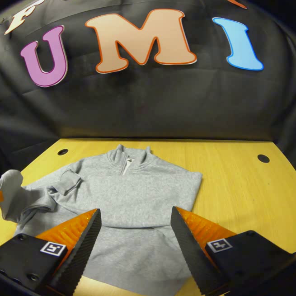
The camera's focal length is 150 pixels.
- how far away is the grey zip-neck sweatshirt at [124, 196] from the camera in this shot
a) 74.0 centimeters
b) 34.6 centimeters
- b
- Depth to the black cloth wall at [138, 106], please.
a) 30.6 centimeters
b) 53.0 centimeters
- b
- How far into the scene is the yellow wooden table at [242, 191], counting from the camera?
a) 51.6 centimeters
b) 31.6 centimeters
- b
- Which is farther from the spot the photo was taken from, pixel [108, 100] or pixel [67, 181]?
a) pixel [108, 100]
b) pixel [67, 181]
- a
